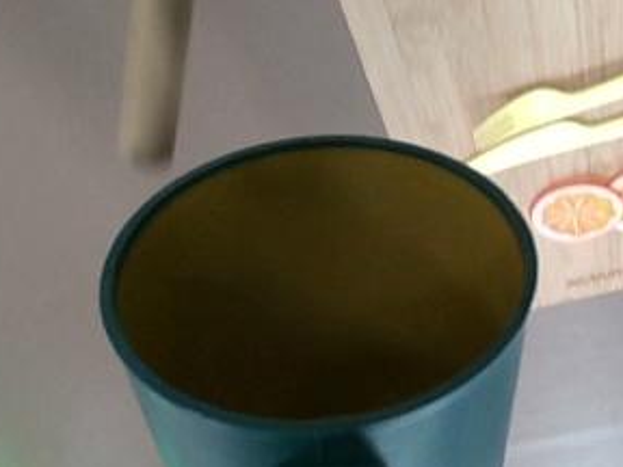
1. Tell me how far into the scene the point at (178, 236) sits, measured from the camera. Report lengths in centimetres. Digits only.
17.9
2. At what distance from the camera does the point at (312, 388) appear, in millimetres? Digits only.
210
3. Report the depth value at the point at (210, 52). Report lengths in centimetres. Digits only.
45.0
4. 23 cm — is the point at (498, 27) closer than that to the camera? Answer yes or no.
no
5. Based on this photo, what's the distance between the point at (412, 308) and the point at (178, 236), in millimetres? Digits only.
55
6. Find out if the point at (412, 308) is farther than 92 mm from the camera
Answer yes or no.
yes
